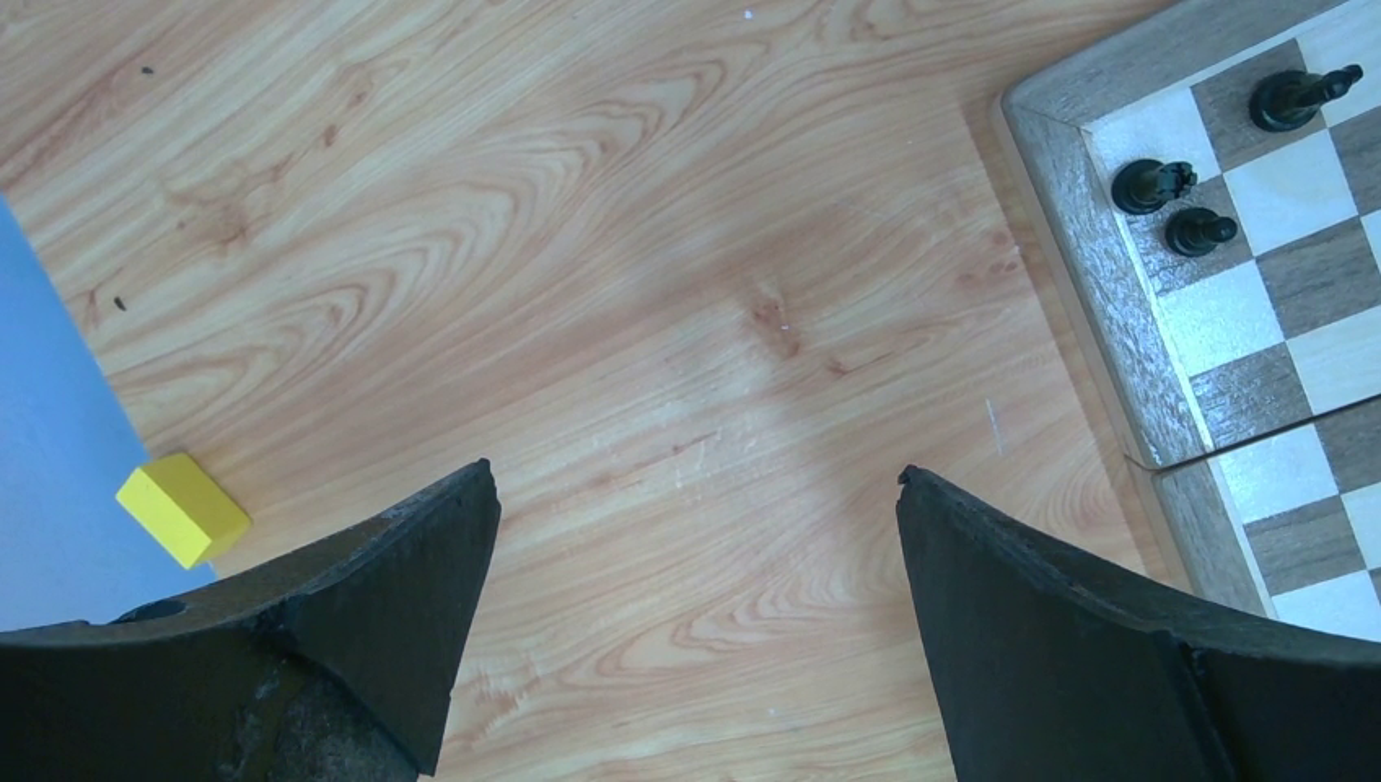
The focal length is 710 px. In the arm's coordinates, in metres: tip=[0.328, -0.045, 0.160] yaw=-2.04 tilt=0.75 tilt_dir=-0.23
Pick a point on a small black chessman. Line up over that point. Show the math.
Small black chessman: pixel (1292, 93)
Going straight down, the gripper lands at: (773, 381)
Error right in the picture ≈ 0.158 m
Error up in the picture ≈ 0.100 m
Picture right, in the arm's axes = (cos(yaw), sin(yaw)) = (cos(-2.04), sin(-2.04)) = (-0.452, -0.892)
Picture up, in the arm's axes = (-sin(yaw), cos(yaw)) = (0.892, -0.452)
Move = error right × picture right + error up × picture up = 0.158 × (-0.452, -0.892) + 0.100 × (0.892, -0.452) = (0.018, -0.186) m
New position = tip + move = (0.328, -0.045) + (0.018, -0.186) = (0.346, -0.231) m
Distance to move = √(0.018² + (-0.186)²) = 0.187 m
Lined up already (within 0.02 m)? 0.187 ≥ 0.02, so no
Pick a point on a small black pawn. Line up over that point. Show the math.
Small black pawn: pixel (1196, 228)
Going straight down, the gripper lands at: (773, 381)
Error right in the picture ≈ 0.138 m
Error up in the picture ≈ 0.060 m
Picture right, in the arm's axes = (cos(yaw), sin(yaw)) = (cos(-2.04), sin(-2.04)) = (-0.452, -0.892)
Picture up, in the arm's axes = (-sin(yaw), cos(yaw)) = (0.892, -0.452)
Move = error right × picture right + error up × picture up = 0.138 × (-0.452, -0.892) + 0.060 × (0.892, -0.452) = (-0.009, -0.150) m
New position = tip + move = (0.328, -0.045) + (-0.009, -0.150) = (0.319, -0.195) m
Distance to move = √((-0.009)² + (-0.150)²) = 0.150 m
Lined up already (within 0.02 m)? 0.150 ≥ 0.02, so no
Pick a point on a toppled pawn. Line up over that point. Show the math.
Toppled pawn: pixel (1153, 183)
Going straight down, the gripper lands at: (773, 381)
Error right in the picture ≈ 0.119 m
Error up in the picture ≈ 0.073 m
Picture right, in the arm's axes = (cos(yaw), sin(yaw)) = (cos(-2.04), sin(-2.04)) = (-0.452, -0.892)
Picture up, in the arm's axes = (-sin(yaw), cos(yaw)) = (0.892, -0.452)
Move = error right × picture right + error up × picture up = 0.119 × (-0.452, -0.892) + 0.073 × (0.892, -0.452) = (0.011, -0.139) m
New position = tip + move = (0.328, -0.045) + (0.011, -0.139) = (0.339, -0.184) m
Distance to move = √(0.011² + (-0.139)²) = 0.139 m
Lined up already (within 0.02 m)? 0.139 ≥ 0.02, so no
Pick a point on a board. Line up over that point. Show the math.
Board: pixel (1230, 338)
Going straight down, the gripper lands at: (773, 381)
Error right in the picture ≈ 0.155 m
Error up in the picture ≈ 0.025 m
Picture right, in the arm's axes = (cos(yaw), sin(yaw)) = (cos(-2.04), sin(-2.04)) = (-0.452, -0.892)
Picture up, in the arm's axes = (-sin(yaw), cos(yaw)) = (0.892, -0.452)
Move = error right × picture right + error up × picture up = 0.155 × (-0.452, -0.892) + 0.025 × (0.892, -0.452) = (-0.048, -0.150) m
New position = tip + move = (0.328, -0.045) + (-0.048, -0.150) = (0.280, -0.195) m
Distance to move = √((-0.048)² + (-0.150)²) = 0.157 m
Lined up already (within 0.02 m)? 0.157 ≥ 0.02, so no
